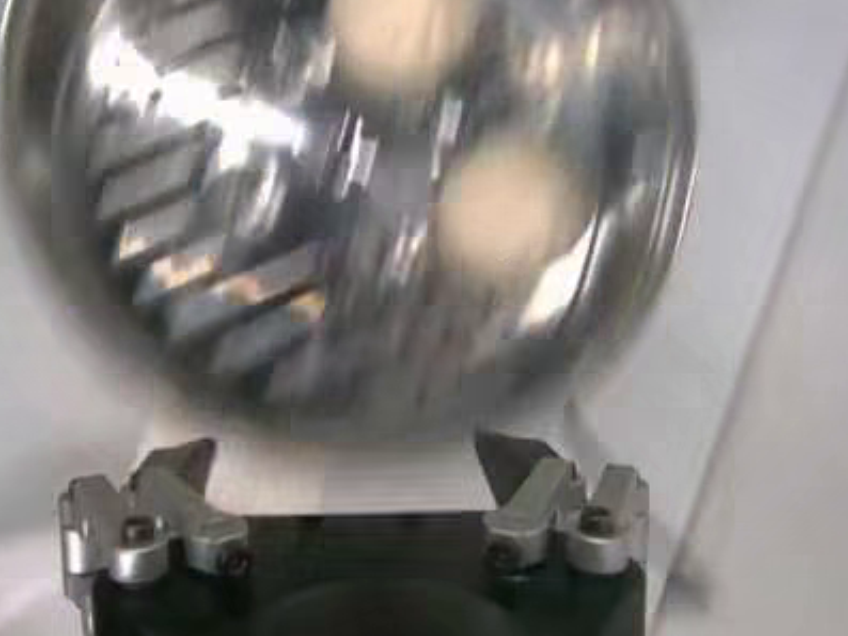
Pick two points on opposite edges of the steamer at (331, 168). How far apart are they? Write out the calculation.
Physical size ≈ 28.8 cm
Endpoints: (7, 168), (693, 168)
Size in the image = 693 - 7 = 686 px
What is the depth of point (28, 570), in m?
0.447
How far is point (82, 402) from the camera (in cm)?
47.9
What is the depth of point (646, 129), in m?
0.326
